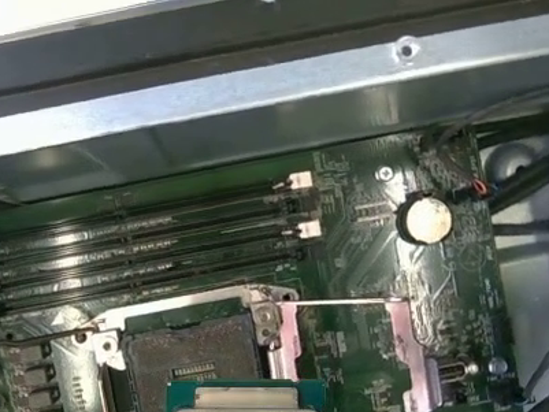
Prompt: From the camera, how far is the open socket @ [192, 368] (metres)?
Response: 0.233

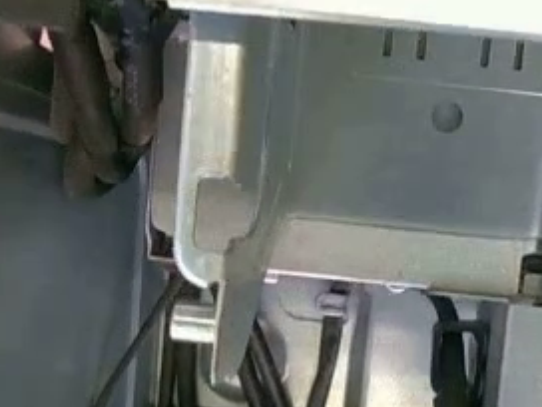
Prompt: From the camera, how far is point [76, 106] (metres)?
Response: 0.138

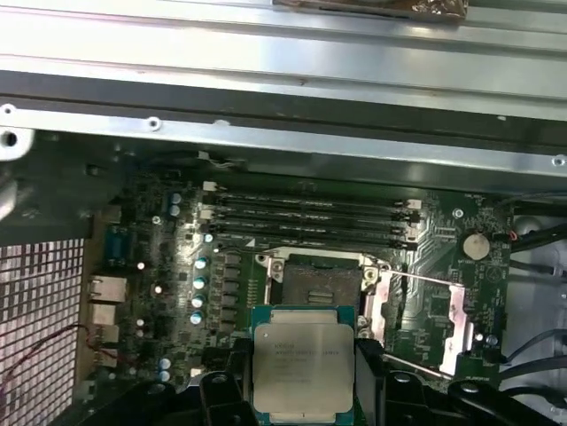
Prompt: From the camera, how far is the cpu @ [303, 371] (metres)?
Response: 0.150

